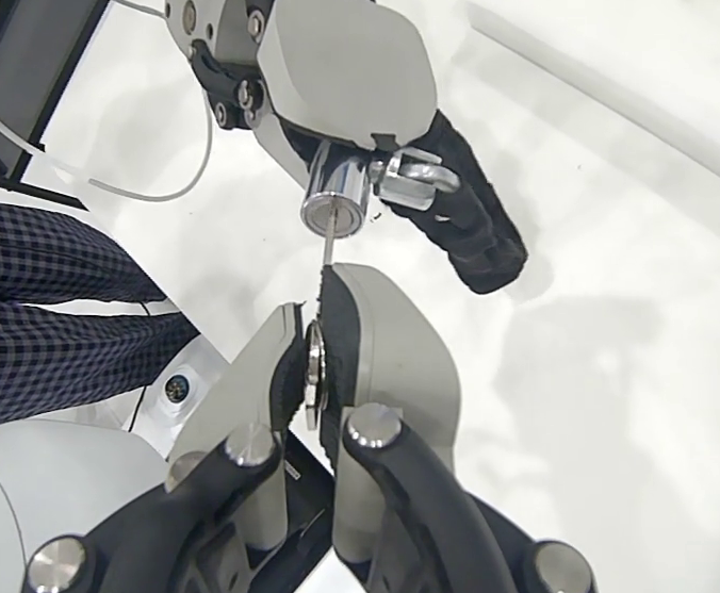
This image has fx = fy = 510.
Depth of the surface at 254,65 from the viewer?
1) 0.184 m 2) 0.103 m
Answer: 1) 0.184 m
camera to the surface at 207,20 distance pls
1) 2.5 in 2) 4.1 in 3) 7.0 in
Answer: 3) 7.0 in
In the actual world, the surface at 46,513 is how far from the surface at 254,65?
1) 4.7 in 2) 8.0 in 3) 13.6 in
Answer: 3) 13.6 in
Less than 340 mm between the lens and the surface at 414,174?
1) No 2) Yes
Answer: 2) Yes
